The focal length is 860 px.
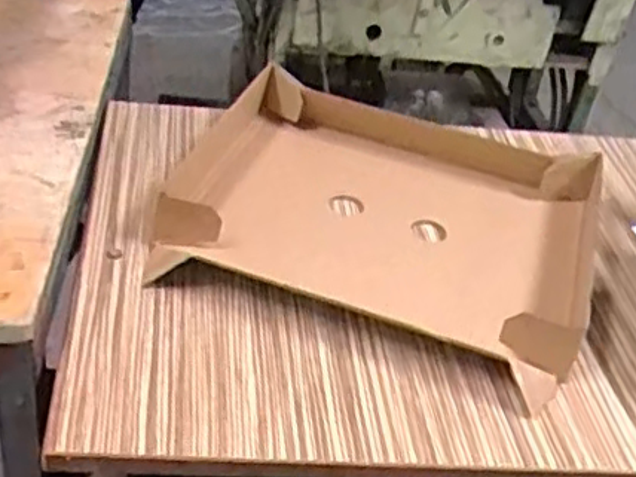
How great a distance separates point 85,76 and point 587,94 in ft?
4.537

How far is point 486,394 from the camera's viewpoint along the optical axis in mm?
570

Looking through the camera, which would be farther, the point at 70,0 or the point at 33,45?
the point at 70,0

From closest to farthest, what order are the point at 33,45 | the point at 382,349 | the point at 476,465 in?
the point at 476,465, the point at 382,349, the point at 33,45

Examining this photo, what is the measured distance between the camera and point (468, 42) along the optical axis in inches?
68.29

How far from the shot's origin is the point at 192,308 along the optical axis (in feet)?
1.942

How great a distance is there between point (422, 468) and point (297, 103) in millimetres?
385

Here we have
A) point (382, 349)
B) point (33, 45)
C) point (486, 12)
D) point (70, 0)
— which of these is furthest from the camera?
point (486, 12)

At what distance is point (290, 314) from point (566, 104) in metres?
1.494

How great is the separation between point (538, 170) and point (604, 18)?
1.092 m

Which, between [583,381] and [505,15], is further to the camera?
[505,15]

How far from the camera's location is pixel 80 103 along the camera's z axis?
74.7cm

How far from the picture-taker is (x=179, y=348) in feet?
1.848

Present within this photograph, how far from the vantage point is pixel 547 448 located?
1.820 ft

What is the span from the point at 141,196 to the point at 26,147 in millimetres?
103

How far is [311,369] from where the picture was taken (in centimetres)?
56.5

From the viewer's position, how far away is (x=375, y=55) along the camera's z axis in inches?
68.55

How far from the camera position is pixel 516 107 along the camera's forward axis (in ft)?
7.143

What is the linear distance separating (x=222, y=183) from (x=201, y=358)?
0.221m

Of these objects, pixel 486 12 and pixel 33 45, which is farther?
pixel 486 12

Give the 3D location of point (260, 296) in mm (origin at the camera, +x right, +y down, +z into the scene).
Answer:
(-41, 41, 609)

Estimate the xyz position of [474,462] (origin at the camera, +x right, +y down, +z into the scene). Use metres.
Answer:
(0.095, 0.137, 0.530)

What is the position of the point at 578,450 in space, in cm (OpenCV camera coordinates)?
(16.6, 13.6, 55.9)
